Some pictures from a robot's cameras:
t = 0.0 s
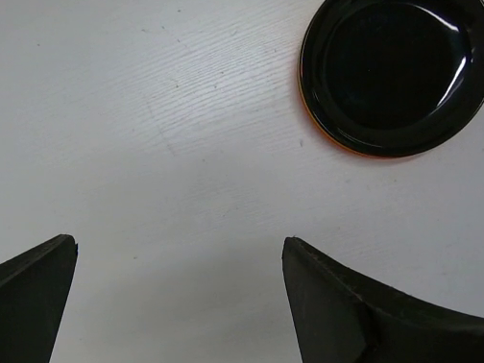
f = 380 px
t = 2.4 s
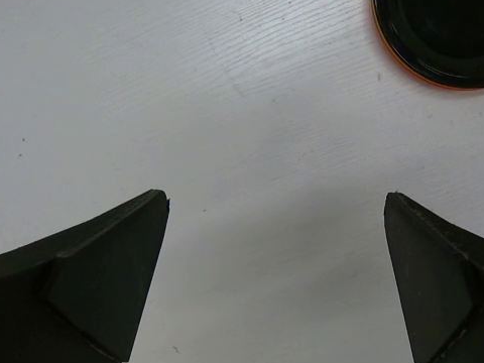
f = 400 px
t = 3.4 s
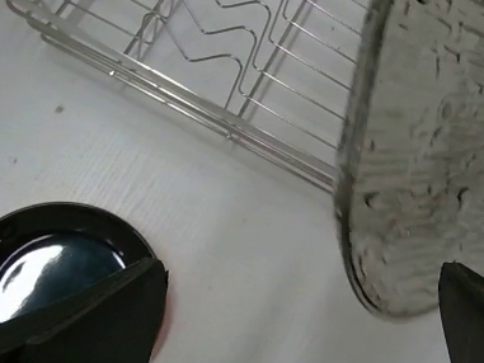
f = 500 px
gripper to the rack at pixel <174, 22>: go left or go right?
left
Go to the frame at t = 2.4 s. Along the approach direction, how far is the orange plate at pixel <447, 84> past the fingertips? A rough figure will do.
154 mm
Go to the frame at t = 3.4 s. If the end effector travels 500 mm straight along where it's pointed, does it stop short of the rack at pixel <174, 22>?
nope
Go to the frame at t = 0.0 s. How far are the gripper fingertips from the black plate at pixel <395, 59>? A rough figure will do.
272 mm
